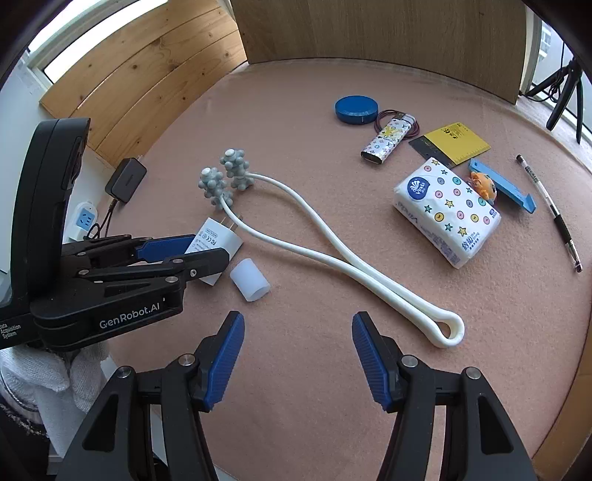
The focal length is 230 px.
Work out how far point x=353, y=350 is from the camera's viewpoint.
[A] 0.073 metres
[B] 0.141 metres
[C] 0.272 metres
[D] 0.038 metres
B
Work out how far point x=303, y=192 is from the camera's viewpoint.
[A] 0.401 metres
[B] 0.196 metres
B
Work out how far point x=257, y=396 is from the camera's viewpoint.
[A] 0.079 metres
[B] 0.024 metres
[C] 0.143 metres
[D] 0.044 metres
C
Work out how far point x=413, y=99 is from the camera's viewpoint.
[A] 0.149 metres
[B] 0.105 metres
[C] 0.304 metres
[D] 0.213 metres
D
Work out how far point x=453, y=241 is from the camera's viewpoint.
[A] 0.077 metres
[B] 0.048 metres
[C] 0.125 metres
C
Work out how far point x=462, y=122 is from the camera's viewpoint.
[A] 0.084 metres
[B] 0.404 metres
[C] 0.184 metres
C
